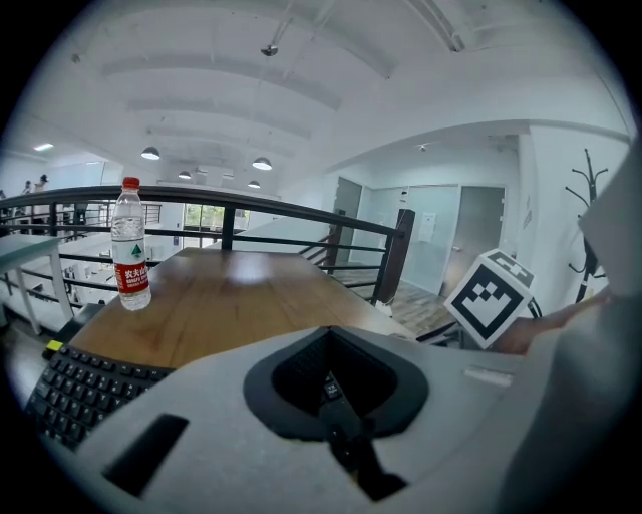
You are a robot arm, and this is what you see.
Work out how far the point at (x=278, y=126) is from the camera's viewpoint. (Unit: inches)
126 inches
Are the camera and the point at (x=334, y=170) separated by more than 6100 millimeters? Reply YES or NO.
NO
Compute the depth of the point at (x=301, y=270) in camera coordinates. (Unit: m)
0.58 meters
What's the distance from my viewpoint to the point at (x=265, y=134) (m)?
3.44 meters
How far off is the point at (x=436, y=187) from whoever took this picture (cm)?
268 centimeters
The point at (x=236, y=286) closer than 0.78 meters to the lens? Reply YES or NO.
YES
